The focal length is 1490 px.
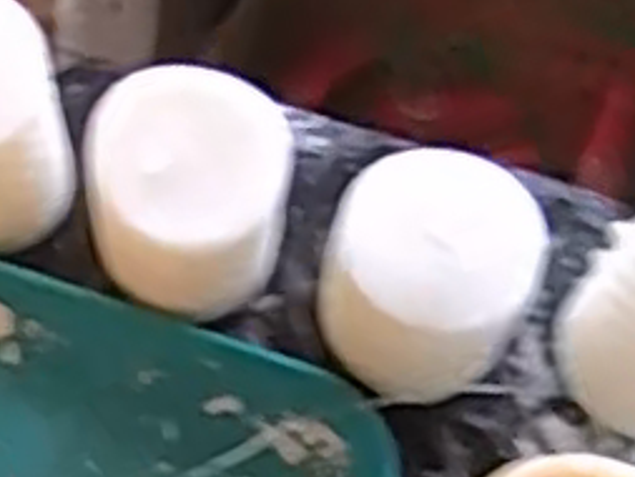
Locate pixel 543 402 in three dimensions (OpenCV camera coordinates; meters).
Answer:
(0.089, 0.065, 0.597)

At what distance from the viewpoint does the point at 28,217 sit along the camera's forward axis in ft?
1.90

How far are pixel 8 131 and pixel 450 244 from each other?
15.8cm

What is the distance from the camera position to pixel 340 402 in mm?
553

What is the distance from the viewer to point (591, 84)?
4.685ft

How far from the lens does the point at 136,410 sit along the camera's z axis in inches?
22.39

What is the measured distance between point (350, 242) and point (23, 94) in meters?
0.13

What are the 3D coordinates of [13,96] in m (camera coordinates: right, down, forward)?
(-0.107, -0.050, 0.519)

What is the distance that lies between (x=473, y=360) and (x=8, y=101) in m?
0.20

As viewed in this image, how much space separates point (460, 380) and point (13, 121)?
0.20 m

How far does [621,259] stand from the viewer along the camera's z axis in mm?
587

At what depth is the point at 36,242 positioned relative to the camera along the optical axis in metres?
0.60

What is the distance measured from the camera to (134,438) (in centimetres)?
56.8

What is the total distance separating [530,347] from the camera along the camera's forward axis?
0.60 m

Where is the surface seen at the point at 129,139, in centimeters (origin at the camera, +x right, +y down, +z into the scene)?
(-6.5, -3.4, 51.1)

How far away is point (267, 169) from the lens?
1.673ft

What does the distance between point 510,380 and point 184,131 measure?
17.7 cm
